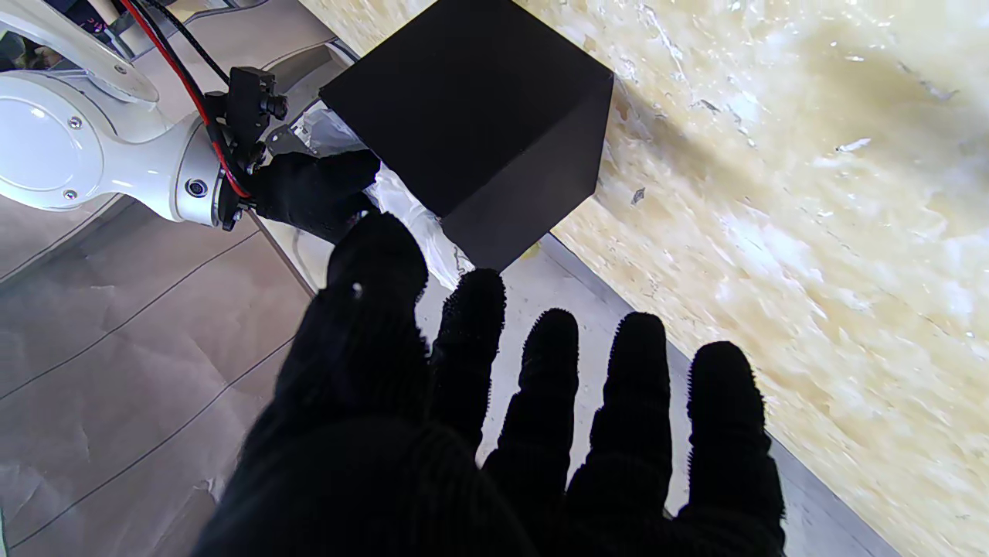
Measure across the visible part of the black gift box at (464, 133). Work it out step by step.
Actual size ≈ 14.4 cm
Endpoints: (407, 187), (565, 40)
Size in the image = sqrt((565 - 407)^2 + (187 - 40)^2) = 216 px
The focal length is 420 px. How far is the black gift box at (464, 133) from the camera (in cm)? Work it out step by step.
Distance = focal length * actual size / size in the image = 420 * 14.4 / 216 = 28.0 cm
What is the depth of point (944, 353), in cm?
21.4
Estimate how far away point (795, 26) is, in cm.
16.6
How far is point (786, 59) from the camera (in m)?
0.179
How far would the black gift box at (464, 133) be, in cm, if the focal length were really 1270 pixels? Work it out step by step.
Distance = focal length * actual size / size in the image = 1270 * 14.4 / 216 = 84.7 cm
